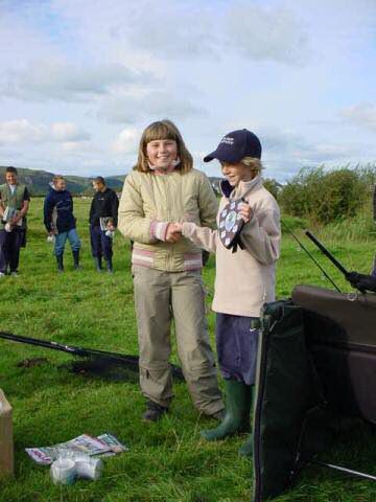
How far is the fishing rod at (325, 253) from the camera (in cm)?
319.9
